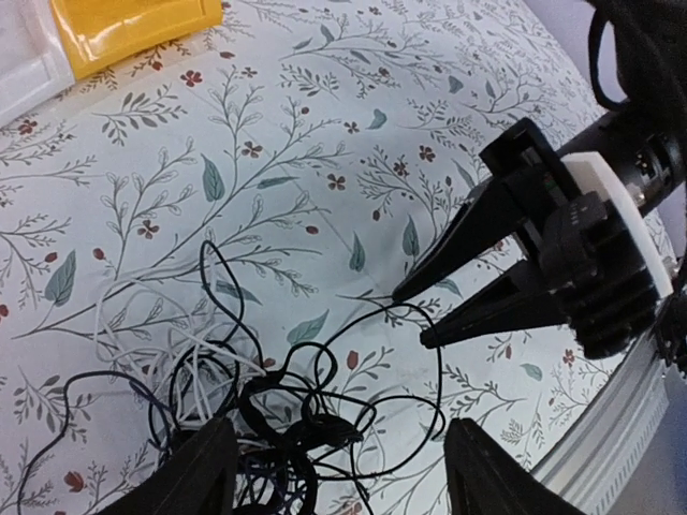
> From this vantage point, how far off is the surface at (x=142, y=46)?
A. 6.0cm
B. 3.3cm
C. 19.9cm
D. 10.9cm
C.
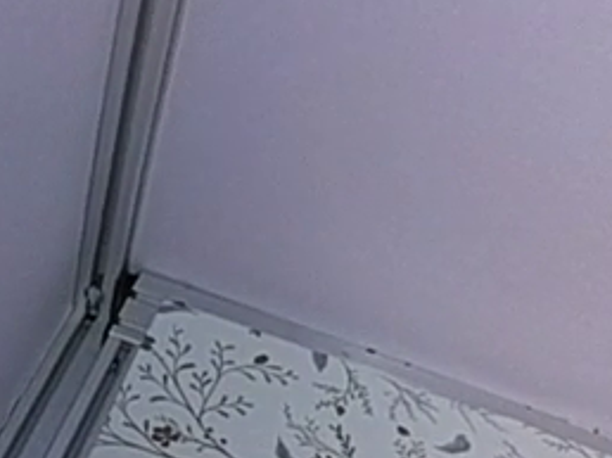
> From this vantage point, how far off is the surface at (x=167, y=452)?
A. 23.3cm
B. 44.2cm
B.
